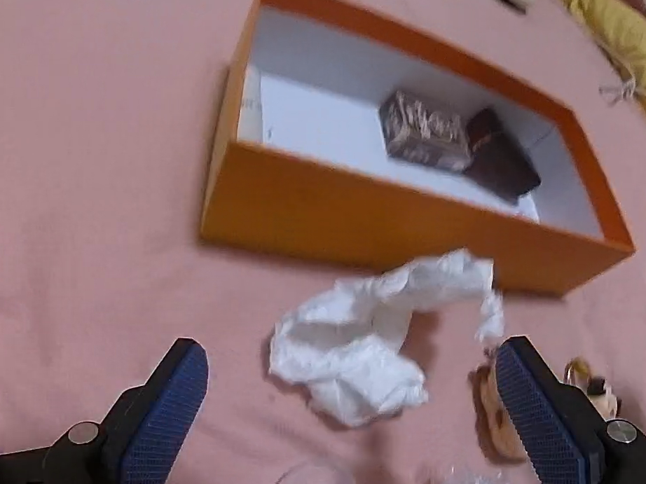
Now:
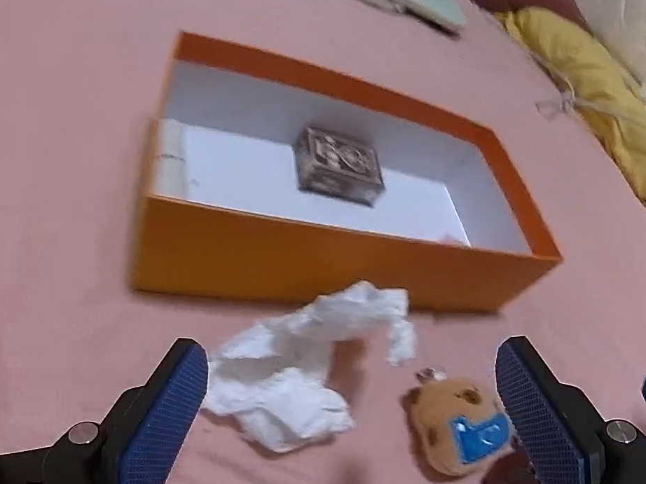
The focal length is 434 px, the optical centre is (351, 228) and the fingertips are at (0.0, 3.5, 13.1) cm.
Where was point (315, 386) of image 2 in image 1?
[393, 358]
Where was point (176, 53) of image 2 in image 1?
out of view
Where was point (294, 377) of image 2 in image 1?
[374, 346]
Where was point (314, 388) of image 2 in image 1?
[392, 359]
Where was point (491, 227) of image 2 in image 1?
[565, 209]
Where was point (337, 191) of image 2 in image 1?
[426, 159]
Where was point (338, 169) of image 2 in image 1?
[428, 136]
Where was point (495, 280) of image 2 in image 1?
[564, 264]
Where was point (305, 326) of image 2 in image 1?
[397, 293]
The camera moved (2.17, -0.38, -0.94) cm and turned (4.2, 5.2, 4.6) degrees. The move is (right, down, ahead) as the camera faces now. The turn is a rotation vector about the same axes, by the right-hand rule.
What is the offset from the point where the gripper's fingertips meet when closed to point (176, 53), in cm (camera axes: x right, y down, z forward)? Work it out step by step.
Match in image 1: out of view, so can't triangulate
Depth by eye ≈ 21.6 cm
Right of the camera ≈ -9.8 cm
Down from the camera ≈ -9.8 cm
From the fingertips = (right, down, depth) - fingertips = (-9.8, -9.8, 21.6) - (0.0, 3.5, 13.1) = (-9.8, -13.3, 8.5) cm
Between the fingers? no
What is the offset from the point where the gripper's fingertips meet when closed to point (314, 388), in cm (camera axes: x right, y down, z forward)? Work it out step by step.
Match in image 1: (392, 359)
Lens distortion: too large to triangulate
Depth by eye ≈ 16.1 cm
Right of the camera ≈ -1.4 cm
Down from the camera ≈ 6.3 cm
From the fingertips = (right, down, depth) - fingertips = (-1.4, 6.3, 16.1) - (0.0, 3.5, 13.1) = (-1.4, 2.8, 3.0) cm
Between the fingers? no
